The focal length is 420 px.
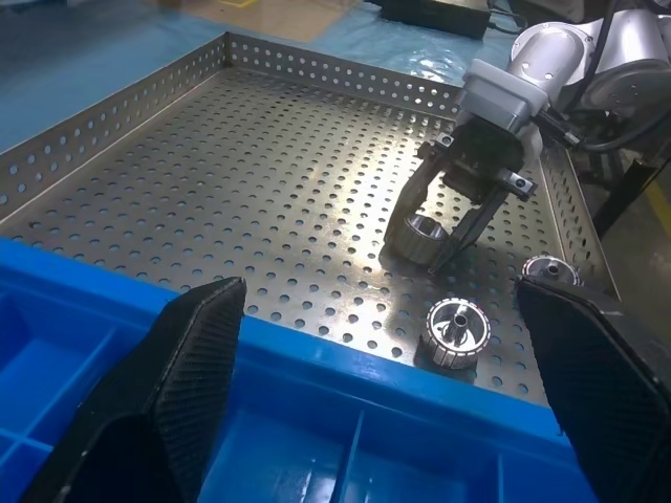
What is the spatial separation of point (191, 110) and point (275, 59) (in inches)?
5.99

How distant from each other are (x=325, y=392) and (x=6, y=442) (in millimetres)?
119

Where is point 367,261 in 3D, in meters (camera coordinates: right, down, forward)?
(0.023, 0.005, 0.296)

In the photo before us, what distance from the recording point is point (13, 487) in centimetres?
14.7

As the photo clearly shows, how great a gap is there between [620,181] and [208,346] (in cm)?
115.9

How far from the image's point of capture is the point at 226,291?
94mm

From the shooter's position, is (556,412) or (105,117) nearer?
(556,412)

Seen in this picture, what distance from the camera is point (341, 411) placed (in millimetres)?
179

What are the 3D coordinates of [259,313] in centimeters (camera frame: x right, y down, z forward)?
(-4.6, 3.6, 24.9)

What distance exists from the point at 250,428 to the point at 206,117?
1.097ft

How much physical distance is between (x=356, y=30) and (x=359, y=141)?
16.16 inches

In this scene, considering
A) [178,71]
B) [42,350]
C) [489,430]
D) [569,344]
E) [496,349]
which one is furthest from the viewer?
[178,71]

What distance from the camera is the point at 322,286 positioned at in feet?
0.895

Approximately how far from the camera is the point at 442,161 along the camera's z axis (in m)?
0.288

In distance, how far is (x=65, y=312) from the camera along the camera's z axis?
0.614 feet

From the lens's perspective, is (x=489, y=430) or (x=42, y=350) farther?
(x=42, y=350)

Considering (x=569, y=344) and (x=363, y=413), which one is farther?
(x=363, y=413)

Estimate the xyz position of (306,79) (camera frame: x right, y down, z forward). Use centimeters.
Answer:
(-3.6, -22.5, 52.1)

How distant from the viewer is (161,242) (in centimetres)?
28.3

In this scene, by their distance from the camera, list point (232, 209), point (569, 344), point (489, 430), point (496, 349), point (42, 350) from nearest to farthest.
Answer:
point (569, 344) → point (489, 430) → point (42, 350) → point (496, 349) → point (232, 209)

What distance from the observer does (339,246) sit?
303mm

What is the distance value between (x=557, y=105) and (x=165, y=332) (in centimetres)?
30.3

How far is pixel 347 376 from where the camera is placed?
168 millimetres
